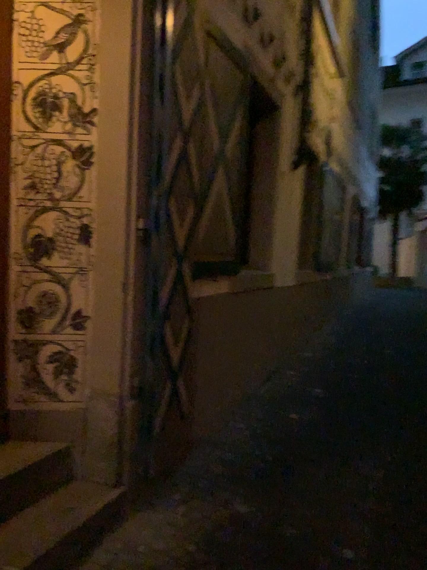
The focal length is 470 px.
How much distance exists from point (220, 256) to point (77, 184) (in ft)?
3.99

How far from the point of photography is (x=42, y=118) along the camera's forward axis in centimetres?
218

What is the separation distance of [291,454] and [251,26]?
3040 millimetres

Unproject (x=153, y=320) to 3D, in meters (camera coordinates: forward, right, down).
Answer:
(2.27, -0.28, 0.20)

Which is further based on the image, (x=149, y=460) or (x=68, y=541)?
(x=149, y=460)

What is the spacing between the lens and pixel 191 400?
2756mm

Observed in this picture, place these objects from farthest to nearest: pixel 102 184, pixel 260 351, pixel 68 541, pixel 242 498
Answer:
pixel 260 351 → pixel 242 498 → pixel 102 184 → pixel 68 541

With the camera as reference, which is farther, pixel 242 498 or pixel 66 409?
pixel 242 498

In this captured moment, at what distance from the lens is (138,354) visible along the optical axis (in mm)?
2264

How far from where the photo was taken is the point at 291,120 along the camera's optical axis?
4508mm

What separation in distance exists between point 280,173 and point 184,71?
2.33 metres

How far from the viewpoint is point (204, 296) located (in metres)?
2.94

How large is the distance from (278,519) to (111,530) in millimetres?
805

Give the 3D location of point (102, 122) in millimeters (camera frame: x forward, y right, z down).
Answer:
(2160, -506, -716)

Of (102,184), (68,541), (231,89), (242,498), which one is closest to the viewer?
(68,541)

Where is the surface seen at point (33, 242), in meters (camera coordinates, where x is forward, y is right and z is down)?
(2.22, -0.85, -0.17)

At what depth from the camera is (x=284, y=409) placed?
147 inches

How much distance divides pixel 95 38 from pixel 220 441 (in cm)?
244

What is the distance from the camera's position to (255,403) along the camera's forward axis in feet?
12.6

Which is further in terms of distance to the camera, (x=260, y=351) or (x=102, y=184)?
(x=260, y=351)

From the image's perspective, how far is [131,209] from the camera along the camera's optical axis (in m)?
2.18

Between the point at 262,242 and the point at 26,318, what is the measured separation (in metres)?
2.69

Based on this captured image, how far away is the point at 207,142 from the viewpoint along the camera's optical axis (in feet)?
8.89
